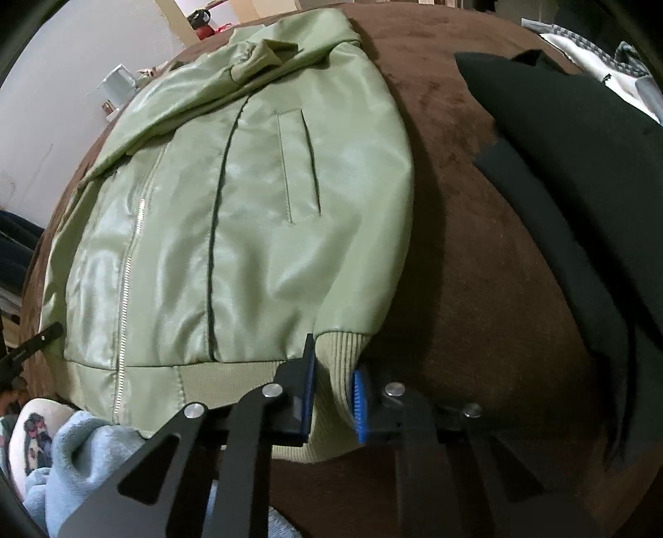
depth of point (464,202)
approx. 15.3 centimeters
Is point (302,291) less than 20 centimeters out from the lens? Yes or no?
yes
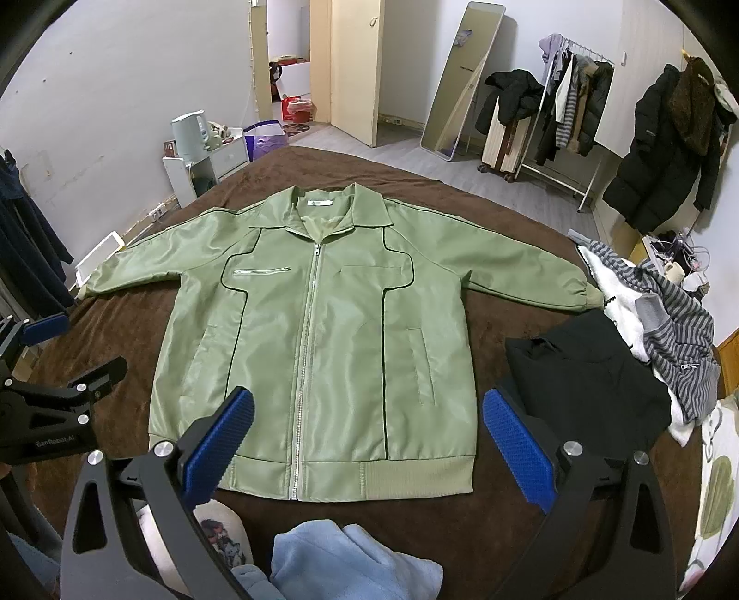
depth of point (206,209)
approx. 63.9 centimeters
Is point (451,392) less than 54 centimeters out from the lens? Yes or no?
yes
